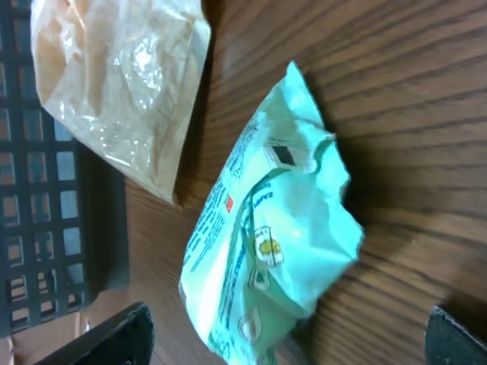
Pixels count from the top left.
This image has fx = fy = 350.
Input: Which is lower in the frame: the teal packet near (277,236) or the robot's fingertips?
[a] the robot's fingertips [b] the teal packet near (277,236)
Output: [a]
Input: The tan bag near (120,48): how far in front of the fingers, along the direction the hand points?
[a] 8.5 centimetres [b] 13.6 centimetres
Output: [b]
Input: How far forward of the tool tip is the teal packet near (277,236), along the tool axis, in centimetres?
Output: 1.2 centimetres.
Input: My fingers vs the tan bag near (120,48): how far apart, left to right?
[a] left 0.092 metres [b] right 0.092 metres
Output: [a]
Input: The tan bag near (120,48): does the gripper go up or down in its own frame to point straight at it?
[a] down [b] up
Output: [b]
